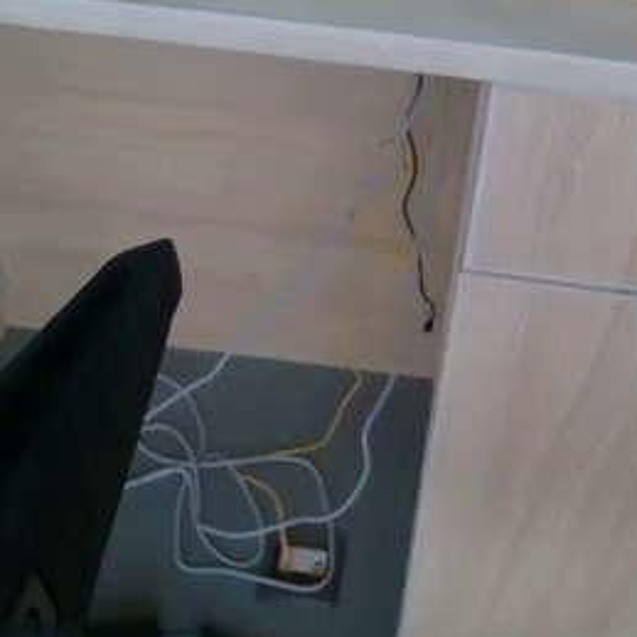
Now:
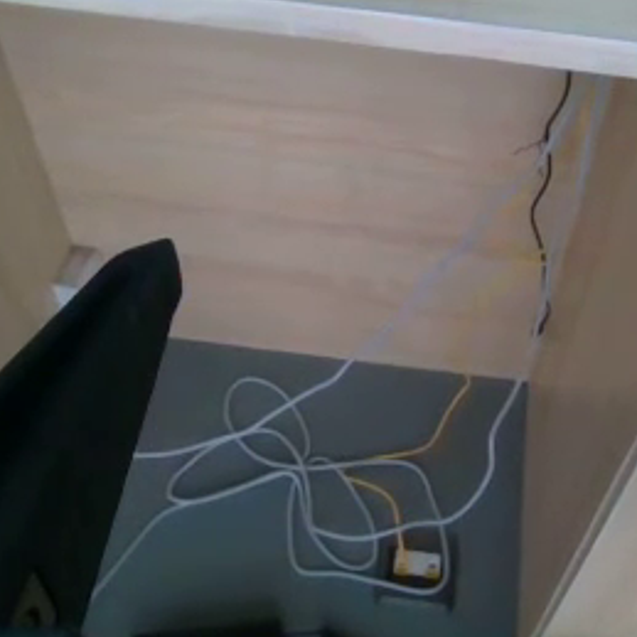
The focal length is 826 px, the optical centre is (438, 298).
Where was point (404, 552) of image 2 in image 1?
[289, 548]
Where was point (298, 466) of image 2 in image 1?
[191, 462]
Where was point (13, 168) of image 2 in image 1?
out of view
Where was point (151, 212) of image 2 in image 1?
[34, 207]
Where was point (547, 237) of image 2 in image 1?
[424, 231]
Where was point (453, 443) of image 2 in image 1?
[348, 440]
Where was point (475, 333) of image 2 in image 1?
[370, 329]
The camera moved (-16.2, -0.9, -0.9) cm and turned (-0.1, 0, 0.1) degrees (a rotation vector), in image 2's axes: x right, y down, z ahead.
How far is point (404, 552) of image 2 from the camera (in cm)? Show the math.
In image 1: (289, 548)
Lens distortion: small
Without the rotation = (289, 548) rotated by (0.1, 0, -0.1) degrees = (290, 547)
Disparity in x = 290 - 404 = -114 px
Pixels from centre = 290 - 438 = -148 px
Depth = (focal length * move right - pixels from centre * move ahead) / disparity = (826 * (-16.2) - (-148) * (-0.9)) / (-114) = (-13381.2 - 133.2) / (-114) = -13514.4 / (-114) = 118.5 cm
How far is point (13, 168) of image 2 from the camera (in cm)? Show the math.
In image 1: out of view, so can't triangulate
Depth ≈ 103.6 cm
